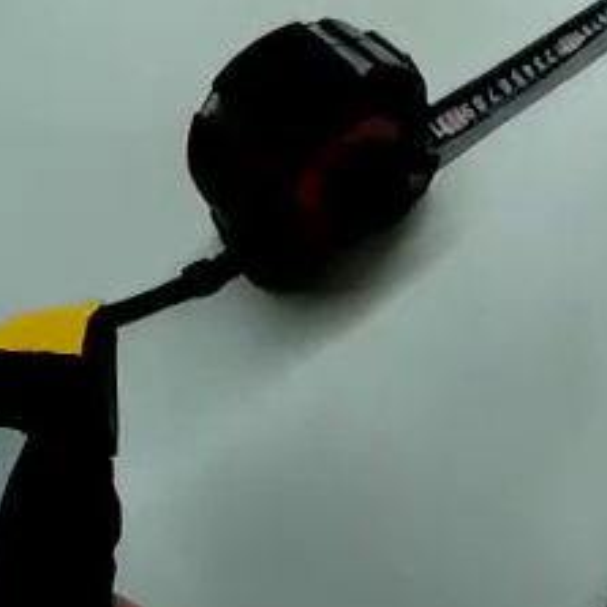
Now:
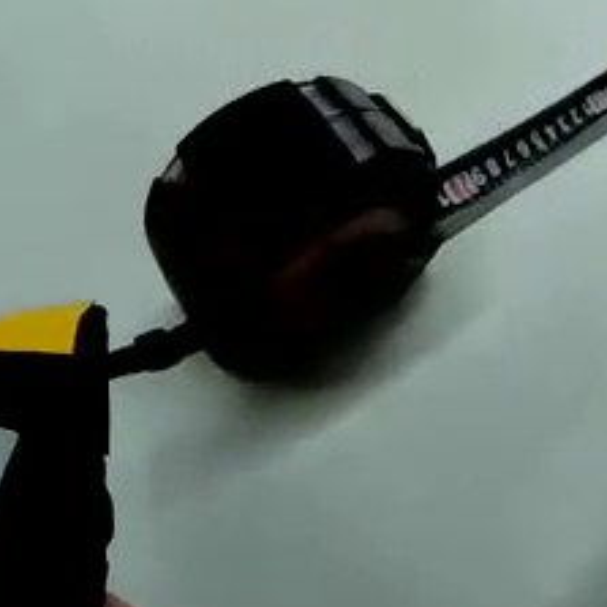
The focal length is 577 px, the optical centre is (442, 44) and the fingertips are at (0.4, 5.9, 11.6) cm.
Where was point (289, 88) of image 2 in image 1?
[299, 27]
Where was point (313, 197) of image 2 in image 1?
[323, 112]
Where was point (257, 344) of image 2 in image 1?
[281, 252]
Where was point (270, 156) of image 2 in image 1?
[287, 82]
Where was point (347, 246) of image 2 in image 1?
[354, 148]
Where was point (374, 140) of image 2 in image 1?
[371, 59]
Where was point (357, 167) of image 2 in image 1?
[360, 79]
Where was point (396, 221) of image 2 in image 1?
[394, 131]
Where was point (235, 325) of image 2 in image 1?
[262, 237]
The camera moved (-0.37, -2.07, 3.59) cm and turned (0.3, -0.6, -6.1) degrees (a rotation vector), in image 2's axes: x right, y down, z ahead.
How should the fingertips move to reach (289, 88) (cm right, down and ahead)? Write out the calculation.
In image 1: (299, 27)
Lens distortion: small
With the camera's turn undone = (299, 27) rotated by (-0.3, 0.6, 6.1) degrees = (308, 15)
Parallax in y = 15 − 88 = -73 px
Pixels from centre = 15 − 44 = -29 px
Depth = (focal length × move down − pixels from centre × move ahead) ÷ parallax = (577 × (-2.07) − (-29) × 3.59) ÷ (-73) = (-1194.39 − (-104.11)) ÷ (-73) = -1090.28 ÷ (-73) = 14.9 cm
Right of the camera ≈ -4.1 cm
Down from the camera ≈ 1.2 cm
Offset = (right, down, depth) − fingertips = (-4.1, 1.2, 14.9) − (0.4, 5.9, 11.6) = (-4.5, -4.7, 3.3) cm
Between the fingers? no
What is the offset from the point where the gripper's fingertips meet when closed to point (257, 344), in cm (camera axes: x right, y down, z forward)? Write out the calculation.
In image 1: (281, 252)
Lens distortion: too large to triangulate
Depth by eye ≈ 14.2 cm
Right of the camera ≈ -5.3 cm
Down from the camera ≈ 8.5 cm
Offset = (right, down, depth) − fingertips = (-5.3, 8.5, 14.2) − (0.4, 5.9, 11.6) = (-5.7, 2.6, 2.6) cm
Between the fingers? no
